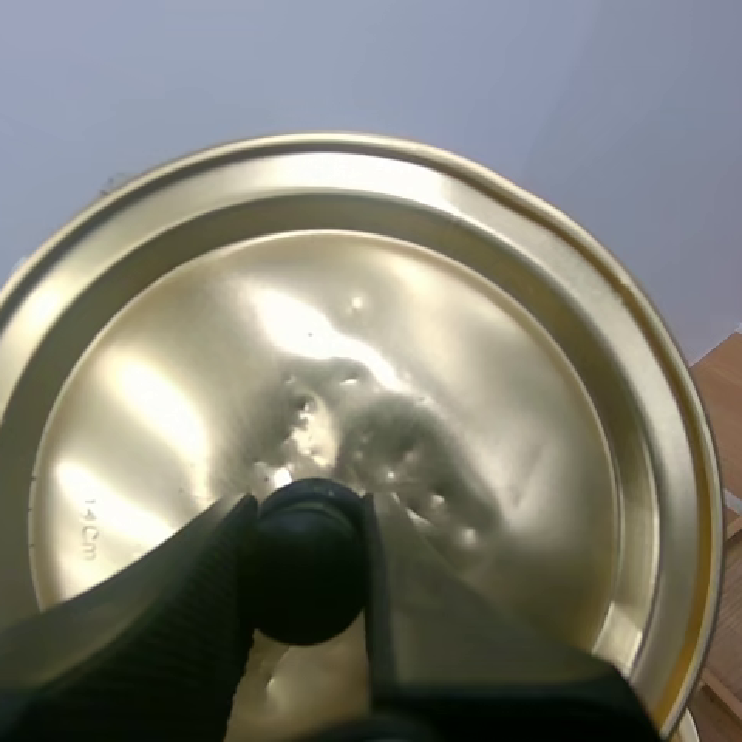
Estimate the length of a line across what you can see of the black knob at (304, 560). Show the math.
Actual size: about 3.4 cm
Endpoints: (304, 479), (304, 645)
Size in pixels = 645 - 479 = 166 px
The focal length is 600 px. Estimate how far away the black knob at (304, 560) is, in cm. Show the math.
Distance from the camera = focal length * actual size / size in pixels = 600 * 3.4 / 166 = 12.3 cm
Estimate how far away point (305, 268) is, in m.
0.153
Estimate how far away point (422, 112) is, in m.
0.361
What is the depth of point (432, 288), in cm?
15.1
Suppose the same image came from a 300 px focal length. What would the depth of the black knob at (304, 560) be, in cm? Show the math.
Distance from the camera = focal length * actual size / size in pixels = 300 * 3.4 / 166 = 6.1 cm
